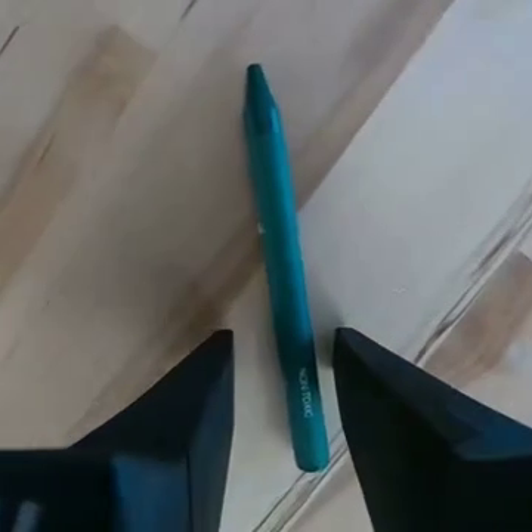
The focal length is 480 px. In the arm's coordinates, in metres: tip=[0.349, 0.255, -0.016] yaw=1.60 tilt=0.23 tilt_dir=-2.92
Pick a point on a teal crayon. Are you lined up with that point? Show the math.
Teal crayon: at (278, 253)
Spot straight below the gripper: (291, 347)
Error right in the picture ≈ -0.003 m
Error up in the picture ≈ 0.022 m
Picture right, in the arm's axes = (cos(yaw), sin(yaw)) = (cos(1.60), sin(1.60)) = (-0.029, 1.000)
Picture up, in the arm's axes = (-sin(yaw), cos(yaw)) = (-1.000, -0.029)
Move = error right * picture right + error up * picture up = -0.003 * (-0.029, 1.000) + 0.022 * (-1.000, -0.029) = (-0.022, -0.004) m
Goal = tip + move = (0.349, 0.255) + (-0.022, -0.004) = (0.327, 0.251) m
Length of the move = sqrt((-0.022)^2 + (-0.004)^2) = 0.022 m
Lined up (within 0.02 m)? 0.022 >= 0.02, so no
